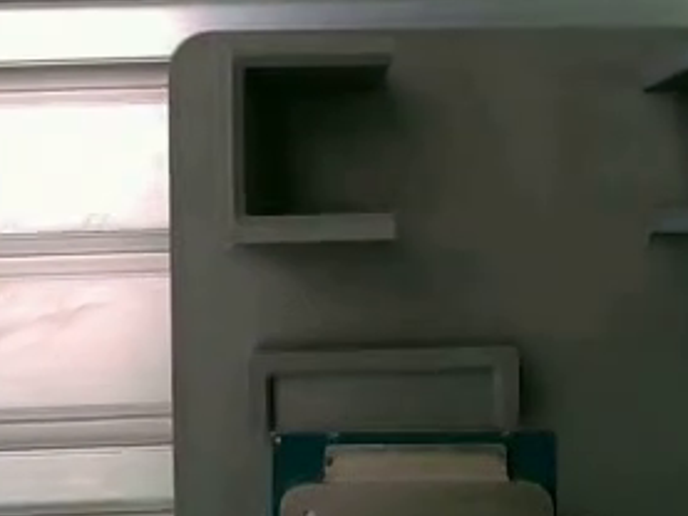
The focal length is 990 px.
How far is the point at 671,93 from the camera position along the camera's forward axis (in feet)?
0.733

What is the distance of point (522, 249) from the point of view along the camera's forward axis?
0.735 feet

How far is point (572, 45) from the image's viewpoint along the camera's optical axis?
0.223m

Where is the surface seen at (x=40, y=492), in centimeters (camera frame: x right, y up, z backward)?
(-6.9, -5.3, -23.1)

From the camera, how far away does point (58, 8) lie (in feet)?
0.742

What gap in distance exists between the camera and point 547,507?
15.5 centimetres

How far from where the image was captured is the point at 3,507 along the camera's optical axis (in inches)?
9.08

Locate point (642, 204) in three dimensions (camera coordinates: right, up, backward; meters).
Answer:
(0.068, 0.012, -0.224)

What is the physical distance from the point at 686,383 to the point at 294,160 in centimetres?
10.3

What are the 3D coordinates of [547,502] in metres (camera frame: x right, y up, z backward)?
(0.032, -0.038, -0.155)

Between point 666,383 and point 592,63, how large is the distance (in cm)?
7.5

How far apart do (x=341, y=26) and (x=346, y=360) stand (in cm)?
7.8

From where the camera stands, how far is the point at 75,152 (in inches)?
8.93

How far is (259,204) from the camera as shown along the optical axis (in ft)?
0.691

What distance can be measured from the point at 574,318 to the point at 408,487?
0.278ft

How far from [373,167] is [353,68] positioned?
37 millimetres

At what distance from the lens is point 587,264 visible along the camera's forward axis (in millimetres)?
225
